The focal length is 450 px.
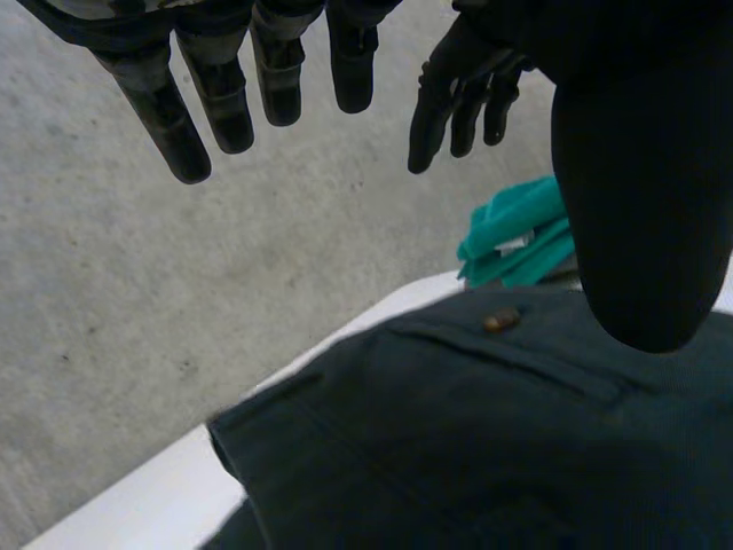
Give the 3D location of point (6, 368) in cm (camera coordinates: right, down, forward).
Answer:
(-37.6, 9.3, 46.4)

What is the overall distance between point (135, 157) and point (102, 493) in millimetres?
408

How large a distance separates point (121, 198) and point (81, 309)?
0.147m

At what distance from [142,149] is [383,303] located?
1.442 feet

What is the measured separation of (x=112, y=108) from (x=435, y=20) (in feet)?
2.786

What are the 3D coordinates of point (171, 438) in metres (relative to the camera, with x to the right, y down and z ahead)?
(-0.244, 0.198, 0.555)

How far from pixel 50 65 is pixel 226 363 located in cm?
42.7

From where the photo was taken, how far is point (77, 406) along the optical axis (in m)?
0.498

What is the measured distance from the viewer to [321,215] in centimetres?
77.2

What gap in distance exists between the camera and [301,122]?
77.9 cm

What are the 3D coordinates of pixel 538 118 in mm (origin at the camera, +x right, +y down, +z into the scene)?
(540, -506, 1410)

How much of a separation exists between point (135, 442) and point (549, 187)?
1.800ft

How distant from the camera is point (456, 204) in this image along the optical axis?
1.037 meters

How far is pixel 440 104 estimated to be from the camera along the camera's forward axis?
0.212 m

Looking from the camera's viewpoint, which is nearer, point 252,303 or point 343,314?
point 252,303

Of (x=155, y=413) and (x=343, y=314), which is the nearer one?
(x=155, y=413)

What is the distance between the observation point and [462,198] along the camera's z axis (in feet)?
3.460

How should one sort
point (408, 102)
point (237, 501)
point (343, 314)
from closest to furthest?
1. point (237, 501)
2. point (343, 314)
3. point (408, 102)

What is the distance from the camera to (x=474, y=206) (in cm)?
108.1

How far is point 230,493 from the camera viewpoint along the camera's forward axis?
352 mm

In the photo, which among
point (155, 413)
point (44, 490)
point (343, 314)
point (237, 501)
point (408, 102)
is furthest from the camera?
point (408, 102)

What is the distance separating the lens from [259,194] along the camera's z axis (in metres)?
0.699

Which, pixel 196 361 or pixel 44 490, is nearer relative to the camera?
pixel 44 490
